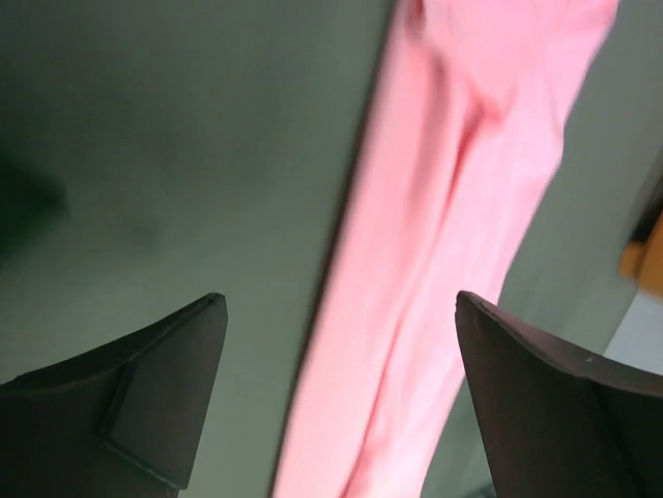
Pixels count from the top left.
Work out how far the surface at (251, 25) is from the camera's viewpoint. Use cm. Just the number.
14.5

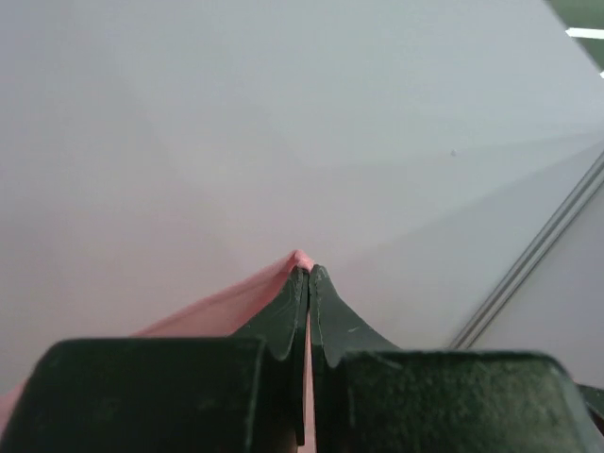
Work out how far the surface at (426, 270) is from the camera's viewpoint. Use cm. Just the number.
71.4

